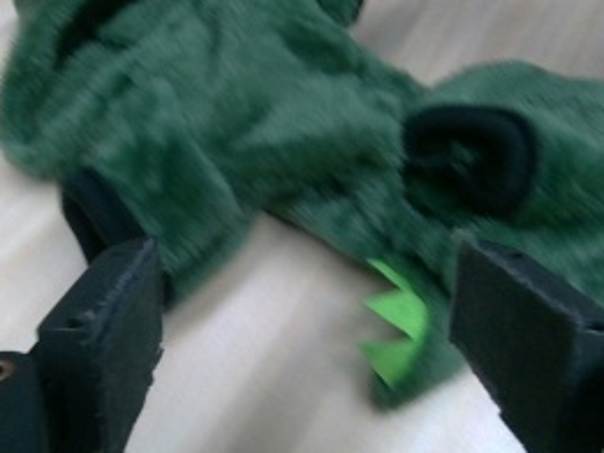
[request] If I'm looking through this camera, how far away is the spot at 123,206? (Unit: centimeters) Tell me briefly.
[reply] Looks like 14 cm.
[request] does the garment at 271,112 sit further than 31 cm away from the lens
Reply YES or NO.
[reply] NO
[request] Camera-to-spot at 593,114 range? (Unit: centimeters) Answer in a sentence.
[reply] I'd say 15 cm.
